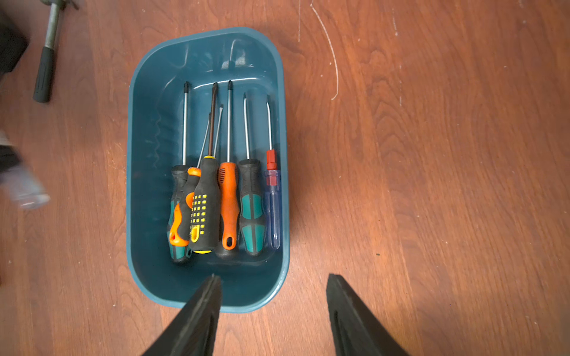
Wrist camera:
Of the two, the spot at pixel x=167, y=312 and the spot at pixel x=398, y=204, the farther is the spot at pixel x=167, y=312.
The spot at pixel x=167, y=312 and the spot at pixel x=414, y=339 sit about 29 centimeters from each other.
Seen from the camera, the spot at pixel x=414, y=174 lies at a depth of 21 centimeters.
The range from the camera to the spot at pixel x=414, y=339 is 20 centimeters.
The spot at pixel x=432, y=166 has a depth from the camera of 21 centimeters.
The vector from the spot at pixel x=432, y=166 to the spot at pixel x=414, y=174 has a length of 2 centimeters.
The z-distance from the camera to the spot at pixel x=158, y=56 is 21 centimeters.
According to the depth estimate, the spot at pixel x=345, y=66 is 23 centimeters from the camera.
